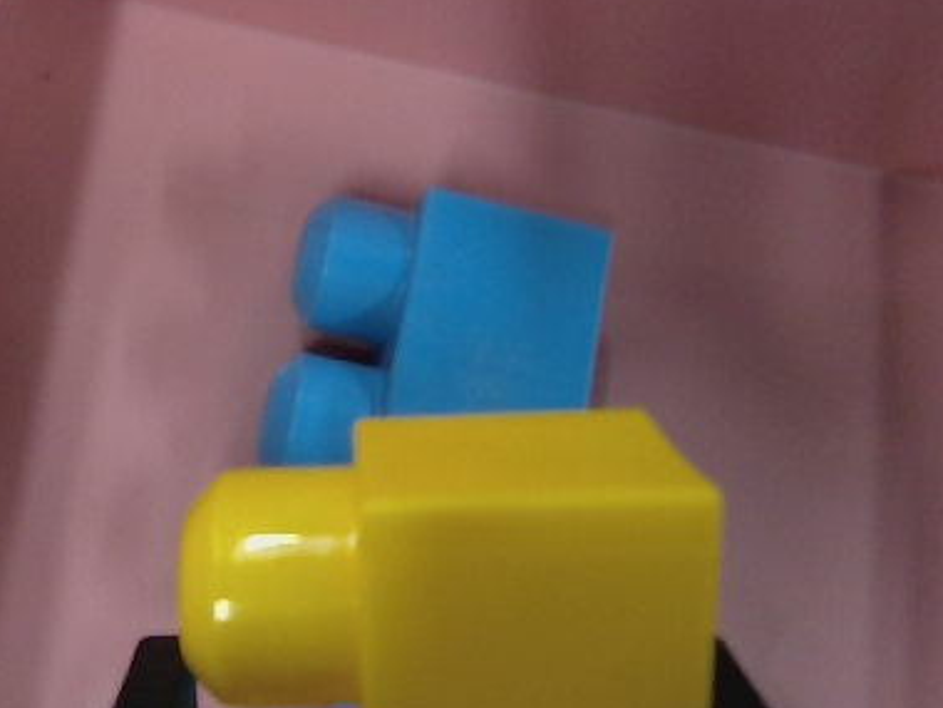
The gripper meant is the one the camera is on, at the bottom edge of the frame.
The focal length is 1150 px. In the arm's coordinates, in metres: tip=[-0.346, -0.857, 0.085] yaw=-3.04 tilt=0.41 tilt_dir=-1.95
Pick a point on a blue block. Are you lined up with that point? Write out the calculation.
Blue block: at (487, 311)
Going straight down, the gripper lands at: (443, 681)
Error right in the picture ≈ 0.022 m
Error up in the picture ≈ 0.062 m
Picture right, in the arm's axes = (cos(yaw), sin(yaw)) = (cos(-3.04), sin(-3.04)) = (-0.995, -0.101)
Picture up, in the arm's axes = (-sin(yaw), cos(yaw)) = (0.101, -0.995)
Move = error right * picture right + error up * picture up = 0.022 * (-0.995, -0.101) + 0.062 * (0.101, -0.995) = (-0.016, -0.064) m
Target = tip + move = (-0.346, -0.857) + (-0.016, -0.064) = (-0.362, -0.921) m
Distance to move = sqrt((-0.016)^2 + (-0.064)^2) = 0.066 m
Lined up (within 0.02 m)? 0.066 >= 0.02, so no
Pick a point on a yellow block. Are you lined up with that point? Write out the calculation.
Yellow block: at (457, 624)
Going straight down, the gripper lands at: (443, 681)
Error right in the picture ≈ -0.009 m
Error up in the picture ≈ 0.009 m
Picture right, in the arm's axes = (cos(yaw), sin(yaw)) = (cos(-3.04), sin(-3.04)) = (-0.995, -0.101)
Picture up, in the arm's axes = (-sin(yaw), cos(yaw)) = (0.101, -0.995)
Move = error right * picture right + error up * picture up = -0.009 * (-0.995, -0.101) + 0.009 * (0.101, -0.995) = (0.010, -0.008) m
Target = tip + move = (-0.346, -0.857) + (0.010, -0.008) = (-0.336, -0.865) m
Distance to move = sqrt(0.010^2 + (-0.008)^2) = 0.013 m
Lined up (within 0.02 m)? 0.013 < 0.02, so yes
